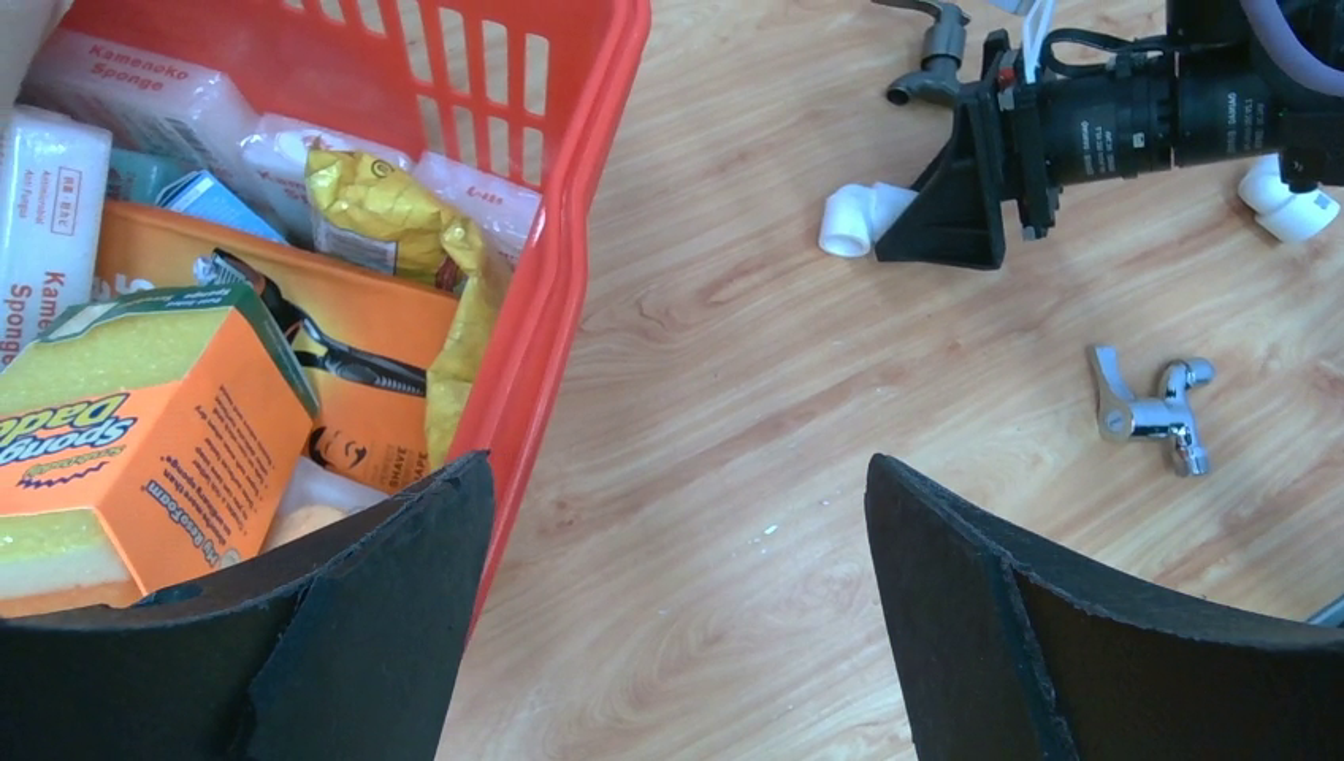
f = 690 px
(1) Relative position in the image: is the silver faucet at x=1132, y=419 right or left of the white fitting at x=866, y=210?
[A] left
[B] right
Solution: B
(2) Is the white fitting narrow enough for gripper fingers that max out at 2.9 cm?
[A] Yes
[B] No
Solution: B
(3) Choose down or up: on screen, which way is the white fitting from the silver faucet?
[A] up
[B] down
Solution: A
